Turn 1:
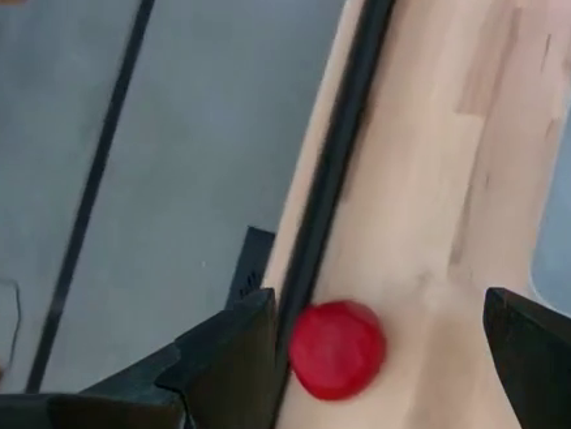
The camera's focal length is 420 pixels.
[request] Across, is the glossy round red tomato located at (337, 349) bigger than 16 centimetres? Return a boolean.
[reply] false
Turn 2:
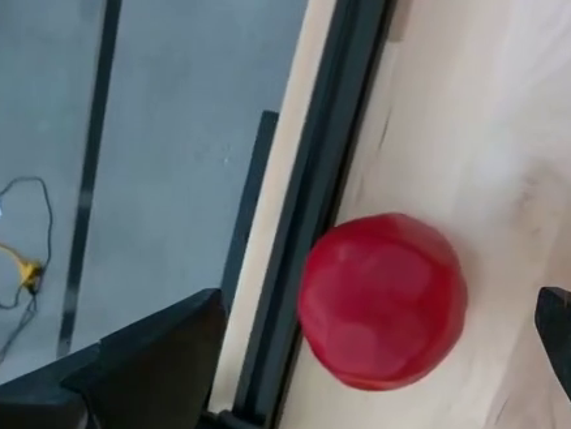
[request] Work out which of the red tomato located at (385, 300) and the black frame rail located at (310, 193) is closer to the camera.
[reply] the red tomato
